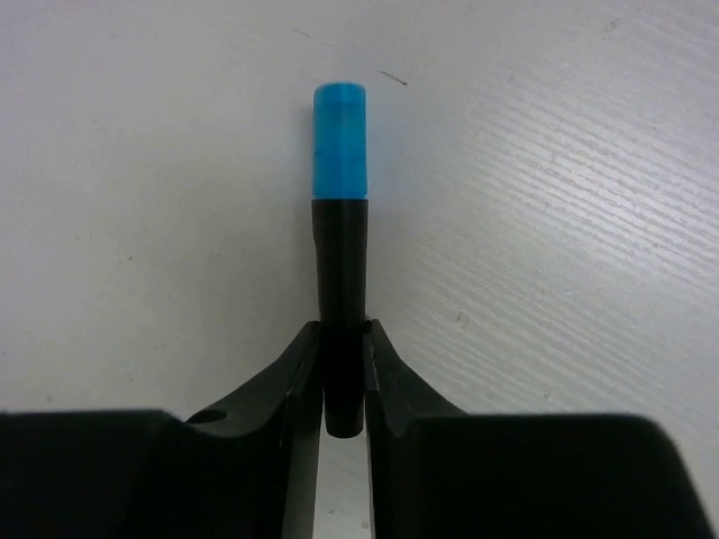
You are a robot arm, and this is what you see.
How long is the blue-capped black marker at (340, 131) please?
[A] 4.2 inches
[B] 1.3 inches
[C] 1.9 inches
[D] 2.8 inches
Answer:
A
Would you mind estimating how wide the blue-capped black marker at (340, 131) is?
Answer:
0.6 inches
